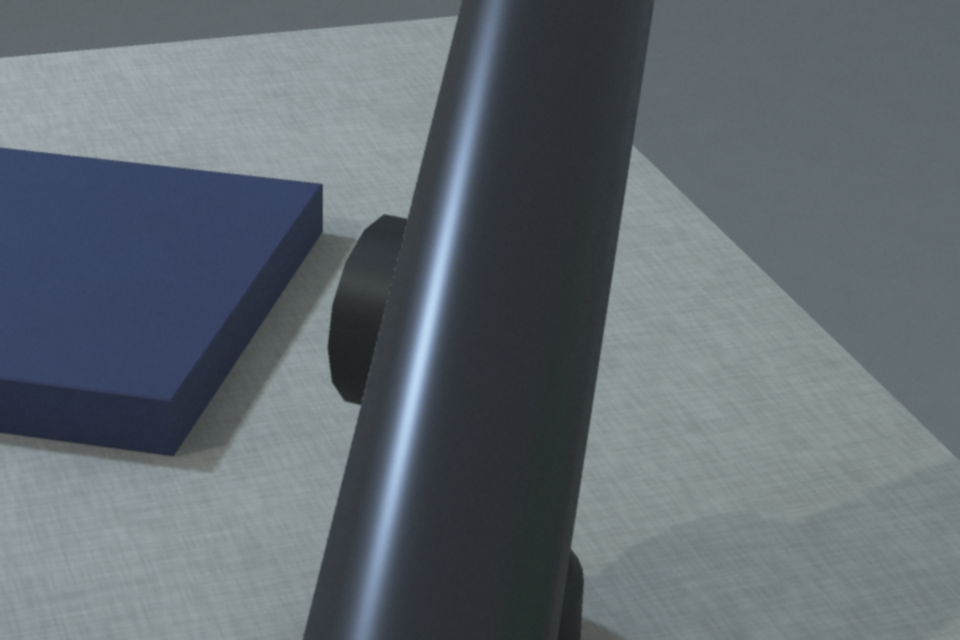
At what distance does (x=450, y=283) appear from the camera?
1.611 ft

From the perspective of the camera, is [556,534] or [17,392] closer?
[556,534]

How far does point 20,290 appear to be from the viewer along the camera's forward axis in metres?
0.99

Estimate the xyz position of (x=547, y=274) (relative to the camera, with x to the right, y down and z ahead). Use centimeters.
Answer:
(1.5, -1.0, 49.6)

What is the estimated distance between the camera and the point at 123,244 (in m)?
1.03

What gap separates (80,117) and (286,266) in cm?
23.5

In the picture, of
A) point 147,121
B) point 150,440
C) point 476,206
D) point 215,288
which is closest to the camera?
point 476,206

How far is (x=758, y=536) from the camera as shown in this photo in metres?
0.88

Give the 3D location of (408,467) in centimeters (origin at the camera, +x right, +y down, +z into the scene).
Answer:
(-1.4, 2.9, 45.4)

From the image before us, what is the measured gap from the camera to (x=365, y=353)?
2.394ft

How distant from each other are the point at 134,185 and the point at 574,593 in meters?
0.40

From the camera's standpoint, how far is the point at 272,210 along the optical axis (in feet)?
3.50

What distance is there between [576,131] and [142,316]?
469 mm

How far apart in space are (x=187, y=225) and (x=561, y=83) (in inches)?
20.99

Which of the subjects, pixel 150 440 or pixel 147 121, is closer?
pixel 150 440

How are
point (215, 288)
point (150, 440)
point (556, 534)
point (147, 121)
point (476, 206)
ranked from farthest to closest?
point (147, 121), point (215, 288), point (150, 440), point (476, 206), point (556, 534)

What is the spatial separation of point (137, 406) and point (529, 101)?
0.41 metres

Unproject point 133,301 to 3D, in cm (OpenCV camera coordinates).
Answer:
(-14.7, -0.8, 97.9)

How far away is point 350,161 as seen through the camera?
1187 millimetres

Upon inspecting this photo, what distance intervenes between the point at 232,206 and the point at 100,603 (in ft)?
0.95

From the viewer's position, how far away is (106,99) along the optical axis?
125.4 cm

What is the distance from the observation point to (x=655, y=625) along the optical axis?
82.1 cm

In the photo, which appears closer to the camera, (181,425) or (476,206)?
(476,206)
